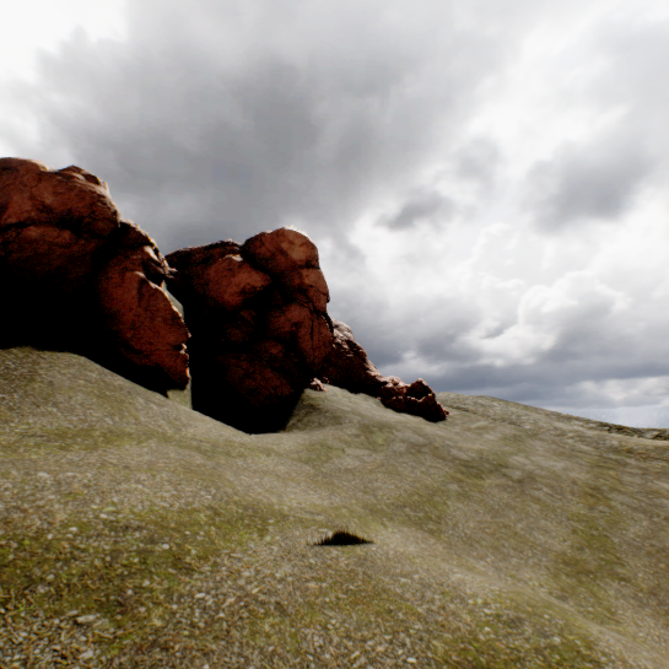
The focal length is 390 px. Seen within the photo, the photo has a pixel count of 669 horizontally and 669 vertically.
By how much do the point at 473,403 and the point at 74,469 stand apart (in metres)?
43.1

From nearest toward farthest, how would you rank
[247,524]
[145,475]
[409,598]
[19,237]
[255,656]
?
[255,656] → [409,598] → [247,524] → [145,475] → [19,237]

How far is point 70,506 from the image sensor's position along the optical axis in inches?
161

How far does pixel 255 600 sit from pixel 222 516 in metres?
1.56

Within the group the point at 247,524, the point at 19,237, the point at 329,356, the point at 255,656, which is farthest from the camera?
the point at 329,356

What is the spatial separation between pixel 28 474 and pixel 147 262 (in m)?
8.29

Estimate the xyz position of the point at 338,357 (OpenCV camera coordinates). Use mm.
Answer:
(167, 1343, 21372)

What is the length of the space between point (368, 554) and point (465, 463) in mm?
8245

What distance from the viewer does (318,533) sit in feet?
17.2

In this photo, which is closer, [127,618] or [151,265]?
[127,618]

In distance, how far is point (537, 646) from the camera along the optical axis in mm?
4161

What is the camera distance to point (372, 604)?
13.5 ft

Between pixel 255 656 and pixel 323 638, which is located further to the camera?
pixel 323 638

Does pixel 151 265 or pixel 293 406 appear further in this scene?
pixel 293 406

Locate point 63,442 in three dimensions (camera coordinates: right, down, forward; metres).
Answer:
(-4.22, 1.70, 5.97)

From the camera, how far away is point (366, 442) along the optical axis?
496 inches

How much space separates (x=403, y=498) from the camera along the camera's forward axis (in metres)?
9.10

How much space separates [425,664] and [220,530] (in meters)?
2.56

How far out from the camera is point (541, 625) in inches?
179

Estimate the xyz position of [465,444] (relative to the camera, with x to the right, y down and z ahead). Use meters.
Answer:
(4.80, 4.10, 14.33)

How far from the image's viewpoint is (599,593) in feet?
24.0

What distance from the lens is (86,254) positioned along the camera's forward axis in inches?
416

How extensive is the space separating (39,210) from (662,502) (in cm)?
2025
